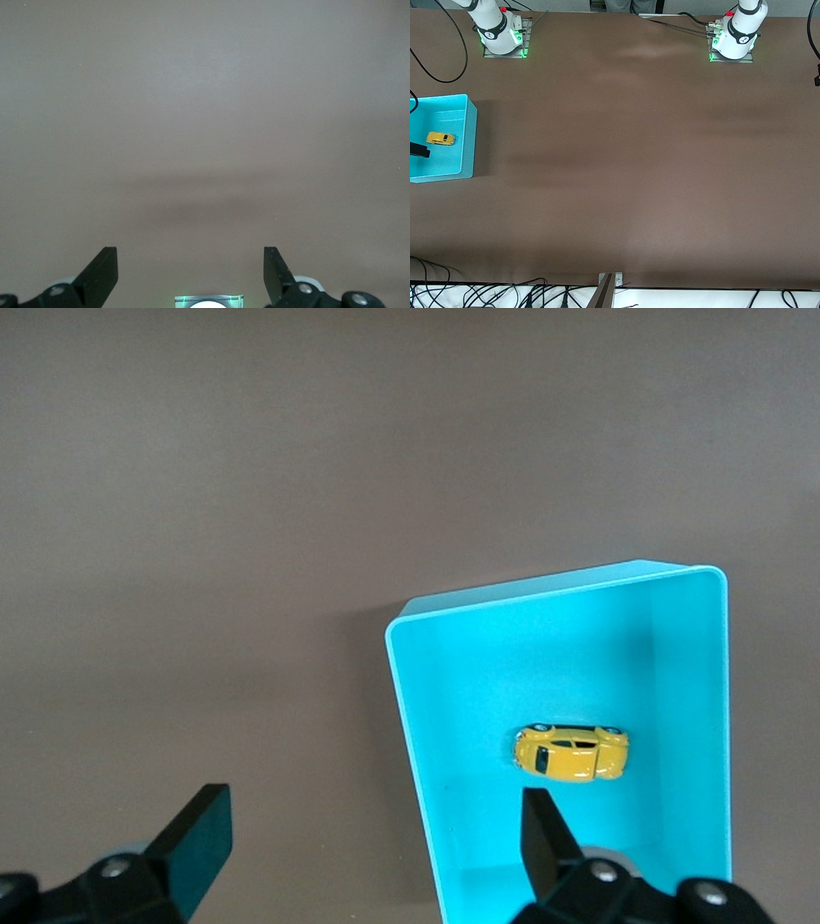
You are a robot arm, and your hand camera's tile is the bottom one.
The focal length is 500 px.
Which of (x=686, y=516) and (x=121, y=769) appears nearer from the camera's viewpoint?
(x=686, y=516)

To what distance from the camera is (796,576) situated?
1.432ft

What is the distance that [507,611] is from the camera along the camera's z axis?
450 mm

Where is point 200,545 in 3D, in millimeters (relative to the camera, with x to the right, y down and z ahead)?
(-190, -65, 440)

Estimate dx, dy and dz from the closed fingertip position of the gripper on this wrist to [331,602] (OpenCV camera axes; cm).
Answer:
(-6.2, -7.4, 28.8)

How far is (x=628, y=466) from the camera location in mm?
417

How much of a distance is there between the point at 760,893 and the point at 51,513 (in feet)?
2.605

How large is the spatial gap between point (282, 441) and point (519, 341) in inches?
8.25

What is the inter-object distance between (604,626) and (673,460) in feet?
0.498

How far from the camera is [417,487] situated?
425mm

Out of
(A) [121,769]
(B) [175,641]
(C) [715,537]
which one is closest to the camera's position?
(C) [715,537]

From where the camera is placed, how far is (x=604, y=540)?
433 millimetres

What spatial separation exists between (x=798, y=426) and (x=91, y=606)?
25.12 inches

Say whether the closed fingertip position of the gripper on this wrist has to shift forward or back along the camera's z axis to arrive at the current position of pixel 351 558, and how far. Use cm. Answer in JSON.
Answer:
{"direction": "forward", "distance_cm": 27.7}

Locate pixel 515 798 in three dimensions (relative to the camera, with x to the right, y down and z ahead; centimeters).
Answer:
(10.4, 18.3, 50.0)

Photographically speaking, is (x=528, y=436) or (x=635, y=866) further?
(x=635, y=866)

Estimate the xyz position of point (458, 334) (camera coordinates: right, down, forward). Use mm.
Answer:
(36, -227, 394)

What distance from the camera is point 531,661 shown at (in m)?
0.462

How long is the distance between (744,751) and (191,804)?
1.718 feet

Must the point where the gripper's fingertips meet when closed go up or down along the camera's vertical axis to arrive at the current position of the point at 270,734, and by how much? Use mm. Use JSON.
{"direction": "down", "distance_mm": 55}

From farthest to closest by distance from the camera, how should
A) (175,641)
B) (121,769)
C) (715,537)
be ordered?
1. (121,769)
2. (175,641)
3. (715,537)

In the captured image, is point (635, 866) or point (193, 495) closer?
point (193, 495)

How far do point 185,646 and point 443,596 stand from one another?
24.6 centimetres

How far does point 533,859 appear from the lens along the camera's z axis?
132 mm

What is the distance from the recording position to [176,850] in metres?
0.115

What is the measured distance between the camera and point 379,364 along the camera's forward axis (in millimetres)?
401

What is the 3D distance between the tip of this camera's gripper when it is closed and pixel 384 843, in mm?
395
